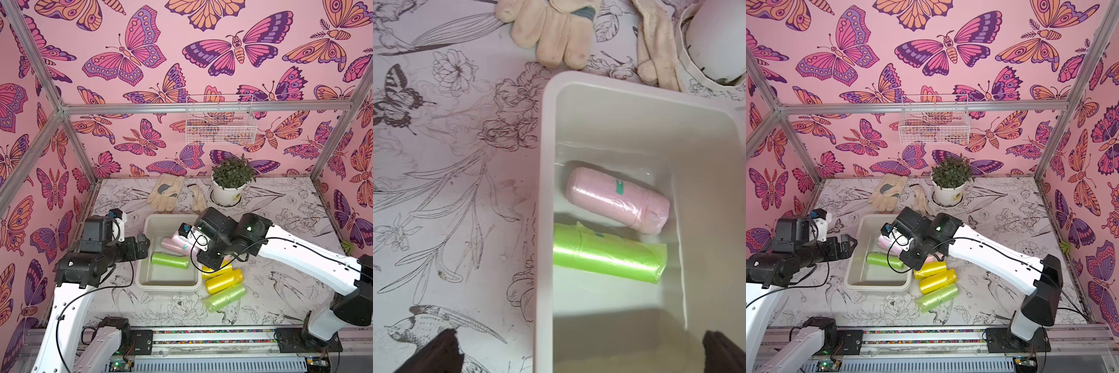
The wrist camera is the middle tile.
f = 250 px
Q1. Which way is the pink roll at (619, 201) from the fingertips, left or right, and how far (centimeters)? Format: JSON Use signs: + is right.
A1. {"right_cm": 4.5}

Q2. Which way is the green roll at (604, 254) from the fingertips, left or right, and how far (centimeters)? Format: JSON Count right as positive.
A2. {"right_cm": 2.5}

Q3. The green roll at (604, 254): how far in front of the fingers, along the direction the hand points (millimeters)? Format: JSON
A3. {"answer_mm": 174}

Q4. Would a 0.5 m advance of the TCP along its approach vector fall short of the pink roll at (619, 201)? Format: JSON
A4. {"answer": false}

